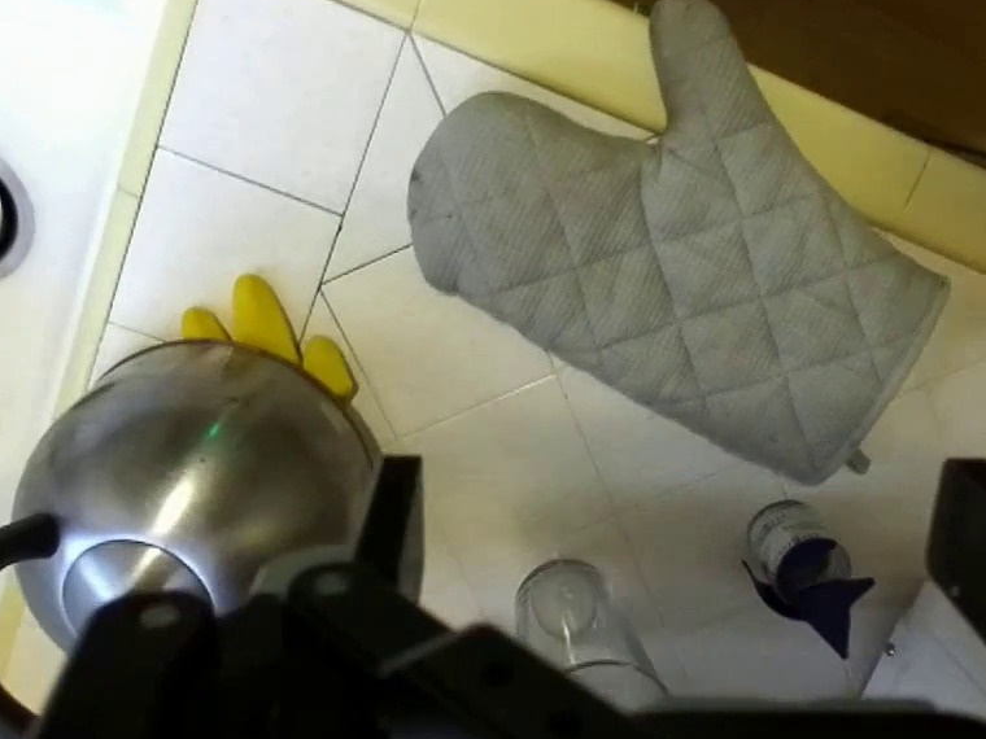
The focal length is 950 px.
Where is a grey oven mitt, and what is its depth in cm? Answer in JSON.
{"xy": [675, 257], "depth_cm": 52.6}
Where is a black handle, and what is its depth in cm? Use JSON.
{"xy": [17, 542], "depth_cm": 43.6}
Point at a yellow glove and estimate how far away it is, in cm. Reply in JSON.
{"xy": [260, 315], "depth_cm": 54.4}
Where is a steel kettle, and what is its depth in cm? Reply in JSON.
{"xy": [196, 475], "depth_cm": 46.0}
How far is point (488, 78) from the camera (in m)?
0.524
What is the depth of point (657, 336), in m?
0.543
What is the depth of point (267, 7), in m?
0.506
